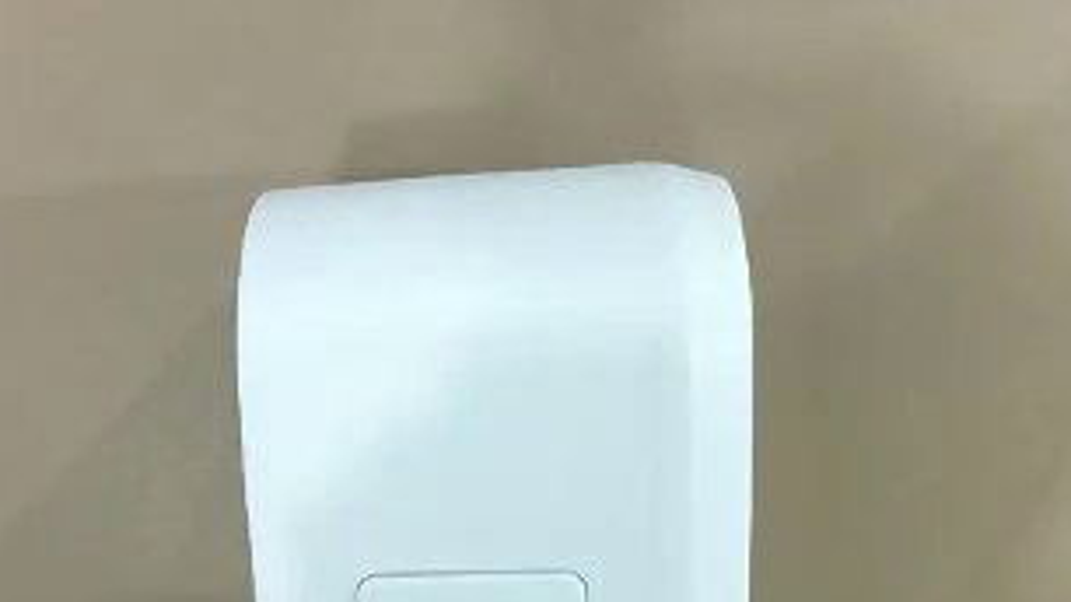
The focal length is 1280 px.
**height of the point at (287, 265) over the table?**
It's 7.7cm up.

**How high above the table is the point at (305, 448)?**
Its height is 8.0cm.

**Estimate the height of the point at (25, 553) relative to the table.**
Its height is 0.0cm.

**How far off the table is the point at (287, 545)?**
It's 8.0cm up.

